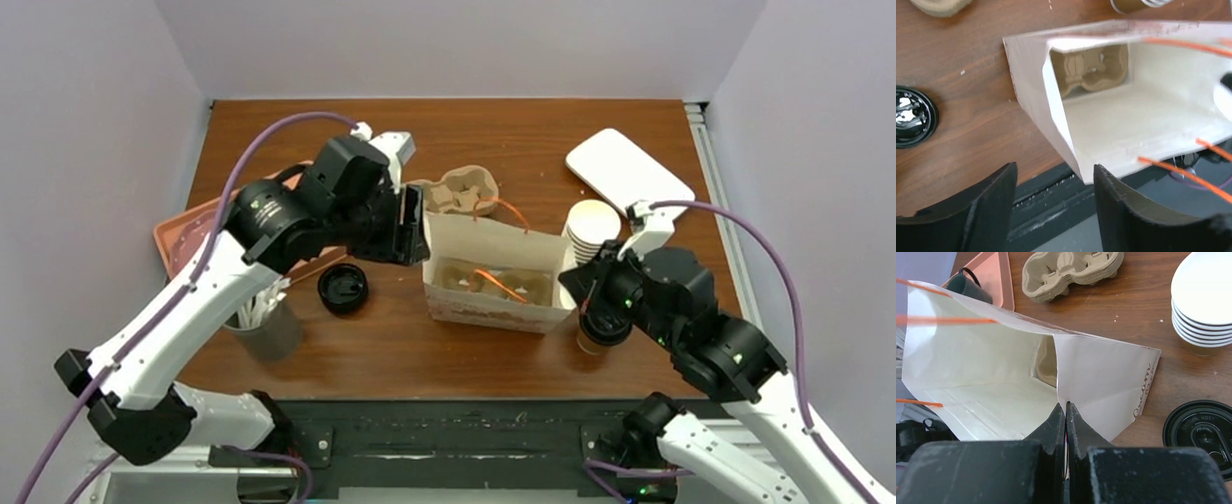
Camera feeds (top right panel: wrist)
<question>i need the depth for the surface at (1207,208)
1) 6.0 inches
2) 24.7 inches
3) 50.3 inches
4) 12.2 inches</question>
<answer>2</answer>
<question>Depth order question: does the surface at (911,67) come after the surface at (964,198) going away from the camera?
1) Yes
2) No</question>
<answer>1</answer>
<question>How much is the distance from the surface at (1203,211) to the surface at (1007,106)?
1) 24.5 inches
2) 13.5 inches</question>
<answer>1</answer>
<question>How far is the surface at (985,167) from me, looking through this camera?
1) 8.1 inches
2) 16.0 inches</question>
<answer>2</answer>
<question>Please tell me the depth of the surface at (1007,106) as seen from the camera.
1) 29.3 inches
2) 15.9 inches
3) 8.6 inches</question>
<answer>2</answer>
